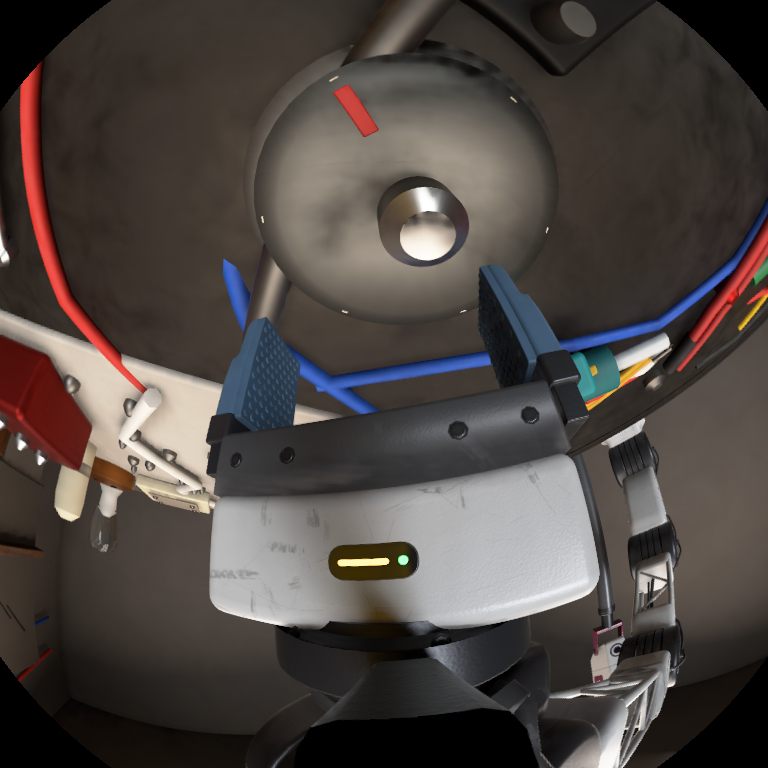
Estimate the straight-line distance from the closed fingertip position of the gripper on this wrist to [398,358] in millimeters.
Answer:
168

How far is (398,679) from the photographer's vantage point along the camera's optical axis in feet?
0.058

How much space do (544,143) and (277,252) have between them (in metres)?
0.166

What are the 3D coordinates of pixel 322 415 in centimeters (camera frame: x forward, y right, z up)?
(37.0, -8.2, -4.2)

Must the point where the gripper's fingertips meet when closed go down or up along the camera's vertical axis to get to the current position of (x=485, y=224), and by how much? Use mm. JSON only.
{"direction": "up", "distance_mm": 62}

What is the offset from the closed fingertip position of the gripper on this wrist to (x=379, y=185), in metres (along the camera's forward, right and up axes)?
(-0.009, 0.001, 0.070)

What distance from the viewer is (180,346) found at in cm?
24.8

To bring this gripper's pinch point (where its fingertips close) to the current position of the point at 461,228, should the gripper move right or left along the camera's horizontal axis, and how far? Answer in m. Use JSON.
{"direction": "right", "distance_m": 0.039}

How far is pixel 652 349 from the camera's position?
0.243 m

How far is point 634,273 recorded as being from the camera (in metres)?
0.197

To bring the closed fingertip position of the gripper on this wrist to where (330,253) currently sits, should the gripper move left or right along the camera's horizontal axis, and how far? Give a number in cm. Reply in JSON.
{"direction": "left", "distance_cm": 2.8}

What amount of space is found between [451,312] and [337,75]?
0.168 meters

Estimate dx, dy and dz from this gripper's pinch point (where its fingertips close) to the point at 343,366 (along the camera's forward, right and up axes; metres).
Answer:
(0.172, -0.040, -0.011)

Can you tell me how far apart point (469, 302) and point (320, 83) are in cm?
16.5

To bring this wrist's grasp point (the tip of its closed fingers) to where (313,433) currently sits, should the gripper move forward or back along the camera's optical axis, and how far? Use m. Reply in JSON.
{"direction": "back", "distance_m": 0.057}

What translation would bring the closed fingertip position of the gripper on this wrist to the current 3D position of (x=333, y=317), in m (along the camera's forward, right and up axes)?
(0.114, -0.041, 0.029)

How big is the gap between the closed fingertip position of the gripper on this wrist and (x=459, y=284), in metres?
0.079

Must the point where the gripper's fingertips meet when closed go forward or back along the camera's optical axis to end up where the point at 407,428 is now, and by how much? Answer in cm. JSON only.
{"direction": "back", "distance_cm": 6.2}

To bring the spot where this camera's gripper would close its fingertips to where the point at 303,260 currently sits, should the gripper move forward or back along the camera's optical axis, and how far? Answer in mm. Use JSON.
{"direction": "forward", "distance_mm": 24}

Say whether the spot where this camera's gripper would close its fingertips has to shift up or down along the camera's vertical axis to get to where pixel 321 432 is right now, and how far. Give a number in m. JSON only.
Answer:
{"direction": "down", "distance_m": 0.042}
